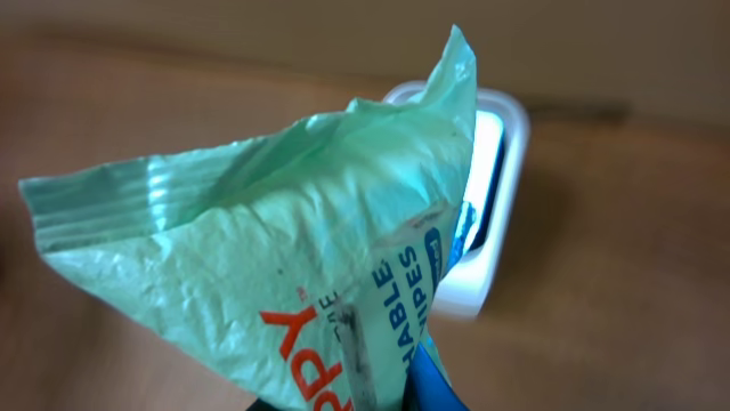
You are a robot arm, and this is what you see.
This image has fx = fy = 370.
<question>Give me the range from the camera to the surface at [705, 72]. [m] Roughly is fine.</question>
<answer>Approx. 0.23 meters.</answer>
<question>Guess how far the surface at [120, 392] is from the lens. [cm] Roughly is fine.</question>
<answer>Approx. 29 centimeters.</answer>
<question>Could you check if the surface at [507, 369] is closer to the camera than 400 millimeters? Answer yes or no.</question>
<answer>Yes.</answer>
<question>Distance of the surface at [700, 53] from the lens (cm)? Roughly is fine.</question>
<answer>Approx. 22 centimeters.</answer>
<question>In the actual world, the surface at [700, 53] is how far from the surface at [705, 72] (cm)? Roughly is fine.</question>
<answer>Approx. 2 centimeters.</answer>
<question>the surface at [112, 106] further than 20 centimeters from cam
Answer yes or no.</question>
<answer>Yes.</answer>
